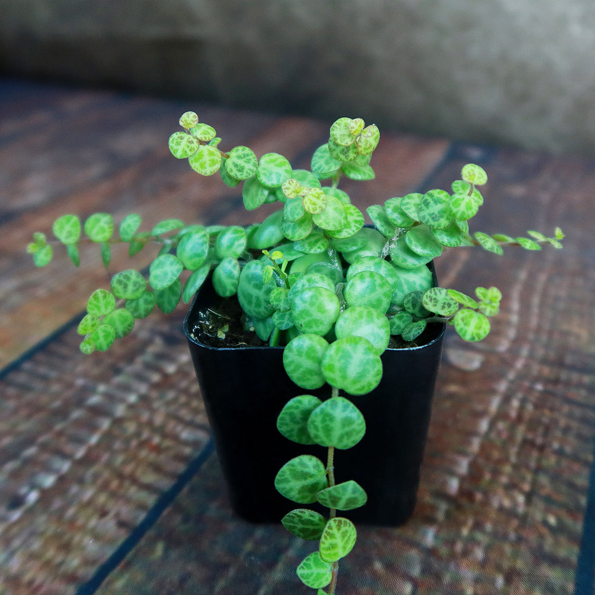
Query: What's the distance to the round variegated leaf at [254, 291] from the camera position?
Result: 8.0 in
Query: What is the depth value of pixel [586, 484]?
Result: 9.1 in
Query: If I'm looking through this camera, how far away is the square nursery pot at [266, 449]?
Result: 8.4 in
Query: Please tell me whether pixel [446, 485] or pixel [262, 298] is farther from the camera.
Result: pixel [446, 485]
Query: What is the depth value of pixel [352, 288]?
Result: 7.6 in
